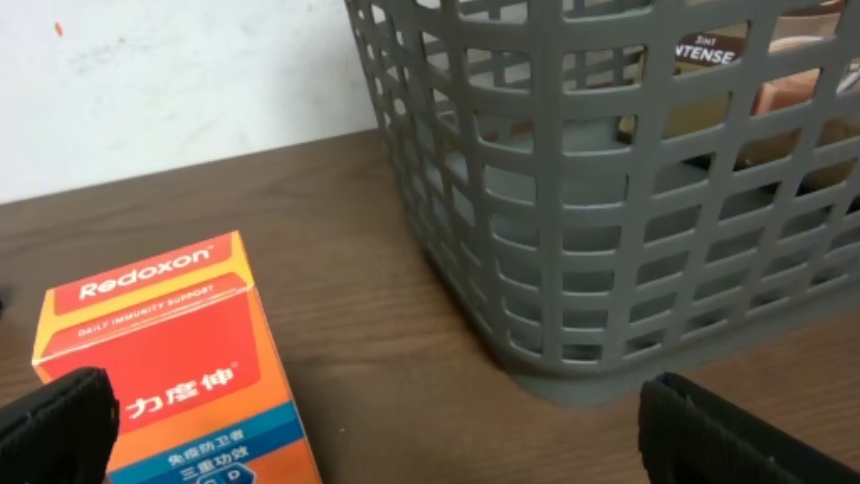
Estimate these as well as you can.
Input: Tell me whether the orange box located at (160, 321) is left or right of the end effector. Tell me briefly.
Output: Easy: left.
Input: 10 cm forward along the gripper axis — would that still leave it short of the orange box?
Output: No
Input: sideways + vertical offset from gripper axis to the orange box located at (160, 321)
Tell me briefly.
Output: Shift 6.7 cm left and 3.3 cm down.
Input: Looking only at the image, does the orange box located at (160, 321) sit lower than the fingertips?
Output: No.
